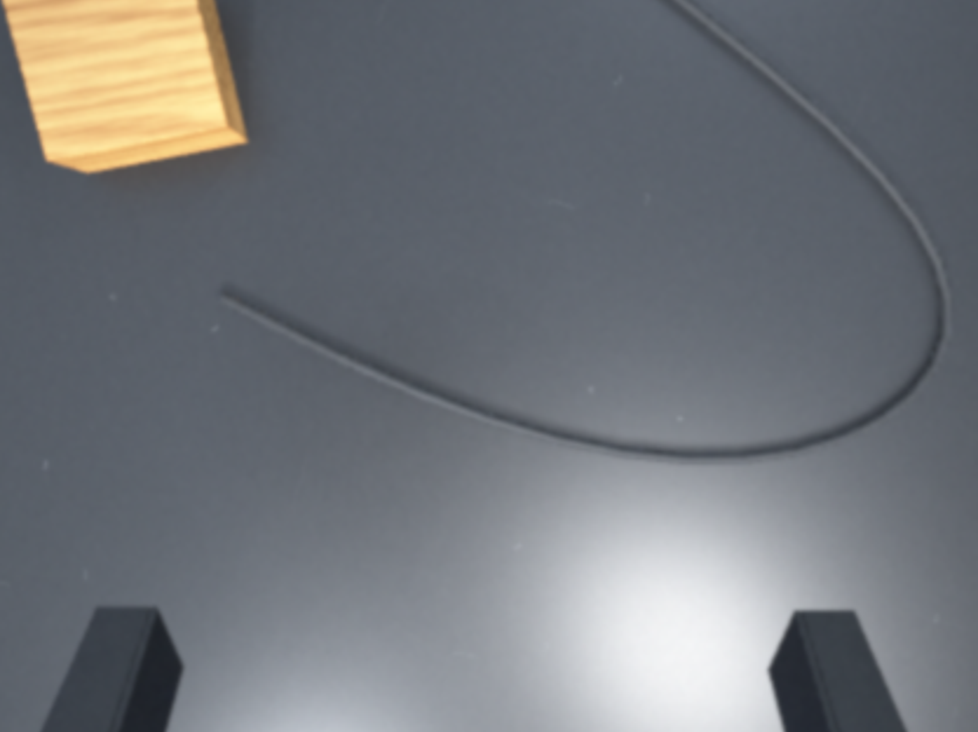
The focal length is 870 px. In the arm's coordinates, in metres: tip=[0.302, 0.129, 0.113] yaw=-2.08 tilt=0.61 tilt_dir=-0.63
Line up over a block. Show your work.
Block: at (123, 66)
Where the gripper would land if lowered straight down: (431, 404)
Error right in the image ≈ -0.088 m
Error up in the image ≈ 0.103 m
Image right, in the arm's axes = (cos(yaw), sin(yaw)) = (cos(-2.08), sin(-2.08)) = (-0.487, -0.873)
Image up, in the arm's axes = (-sin(yaw), cos(yaw)) = (0.873, -0.487)
Move = error right × image right + error up × image up = -0.088 × (-0.487, -0.873) + 0.103 × (0.873, -0.487) = (0.133, 0.027) m
Target = tip + move = (0.302, 0.129) + (0.133, 0.027) = (0.435, 0.156) m
Length of the move = √(0.133² + 0.027²) = 0.136 m
Lined up before the move (within 0.02 m)? 0.136 ≥ 0.02, so no
